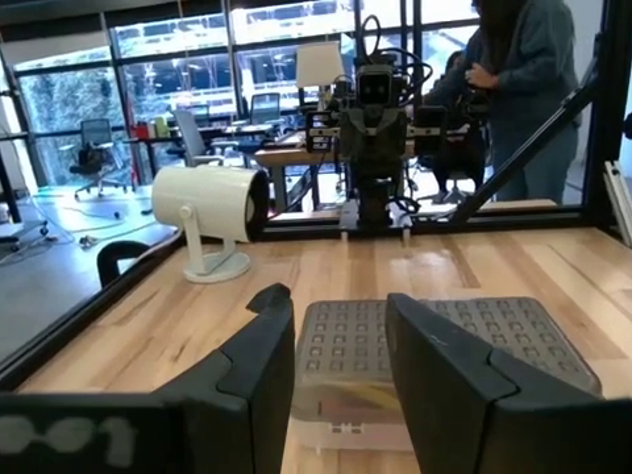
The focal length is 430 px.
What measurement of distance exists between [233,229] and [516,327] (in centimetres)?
39.0

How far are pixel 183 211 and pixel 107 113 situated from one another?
4.643m

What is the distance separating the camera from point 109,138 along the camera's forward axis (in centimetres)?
456.2

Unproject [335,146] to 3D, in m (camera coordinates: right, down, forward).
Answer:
(0.028, -0.134, 0.635)

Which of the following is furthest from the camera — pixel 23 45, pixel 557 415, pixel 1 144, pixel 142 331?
pixel 23 45

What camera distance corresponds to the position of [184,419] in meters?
0.035

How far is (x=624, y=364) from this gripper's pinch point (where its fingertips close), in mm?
388

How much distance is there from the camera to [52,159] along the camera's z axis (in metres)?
4.625

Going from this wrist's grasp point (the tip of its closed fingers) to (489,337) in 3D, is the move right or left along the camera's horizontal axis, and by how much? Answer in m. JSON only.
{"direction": "right", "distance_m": 0.116}

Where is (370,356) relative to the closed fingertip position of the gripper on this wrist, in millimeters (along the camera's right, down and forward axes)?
(30, 63, 187)

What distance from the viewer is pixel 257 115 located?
14.176 ft

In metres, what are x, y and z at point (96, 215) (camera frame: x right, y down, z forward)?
(-2.104, -0.208, 4.024)

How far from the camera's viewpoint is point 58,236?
3547 mm

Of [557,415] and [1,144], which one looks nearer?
[557,415]

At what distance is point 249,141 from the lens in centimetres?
370.1

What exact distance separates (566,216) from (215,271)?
59.5 cm

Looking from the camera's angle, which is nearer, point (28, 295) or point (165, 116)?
point (28, 295)

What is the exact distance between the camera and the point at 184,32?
169.69 inches

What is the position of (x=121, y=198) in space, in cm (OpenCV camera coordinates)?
(-207.3, -41.4, 448.7)

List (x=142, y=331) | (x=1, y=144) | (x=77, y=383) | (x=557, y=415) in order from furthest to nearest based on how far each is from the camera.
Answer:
(x=1, y=144), (x=142, y=331), (x=77, y=383), (x=557, y=415)

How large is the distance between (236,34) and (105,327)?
4.353 meters

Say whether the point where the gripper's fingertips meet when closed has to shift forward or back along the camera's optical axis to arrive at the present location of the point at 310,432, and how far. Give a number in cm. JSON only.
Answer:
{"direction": "forward", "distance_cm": 19.3}

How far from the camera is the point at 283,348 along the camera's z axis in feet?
0.266

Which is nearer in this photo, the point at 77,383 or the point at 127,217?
the point at 77,383

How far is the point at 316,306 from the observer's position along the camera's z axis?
376 millimetres

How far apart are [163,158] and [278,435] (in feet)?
15.028

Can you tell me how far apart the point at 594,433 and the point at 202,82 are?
15.817ft
